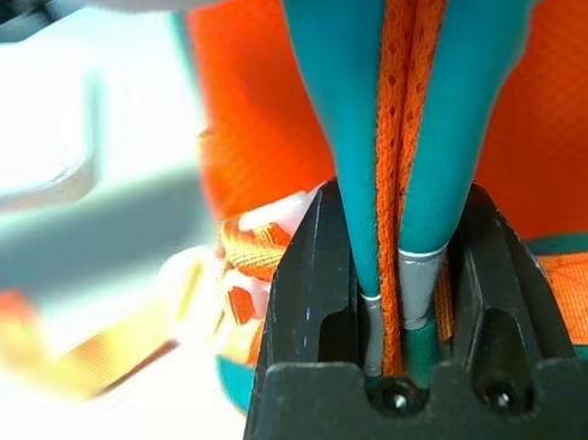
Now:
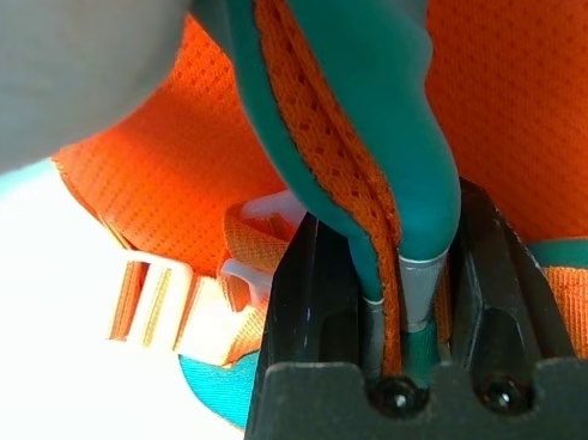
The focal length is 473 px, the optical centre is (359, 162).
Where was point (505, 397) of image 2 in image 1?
on the gripper
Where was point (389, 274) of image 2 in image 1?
moved
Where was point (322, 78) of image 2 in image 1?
moved
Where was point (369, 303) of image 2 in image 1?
moved
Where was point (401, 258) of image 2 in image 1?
moved
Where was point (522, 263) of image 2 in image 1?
on the gripper
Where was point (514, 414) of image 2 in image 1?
on the gripper
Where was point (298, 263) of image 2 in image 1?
on the gripper
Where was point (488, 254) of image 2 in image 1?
on the gripper
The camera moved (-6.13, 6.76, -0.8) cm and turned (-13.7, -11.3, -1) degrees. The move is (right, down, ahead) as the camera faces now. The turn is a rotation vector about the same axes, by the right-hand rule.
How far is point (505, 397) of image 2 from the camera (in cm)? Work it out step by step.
Same point in image 1: it moves with the camera, so can't triangulate
Estimated depth ≈ 6.2 cm
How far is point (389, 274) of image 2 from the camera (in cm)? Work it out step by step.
Same point in image 1: it moved, so can't triangulate
Estimated depth ≈ 8.5 cm
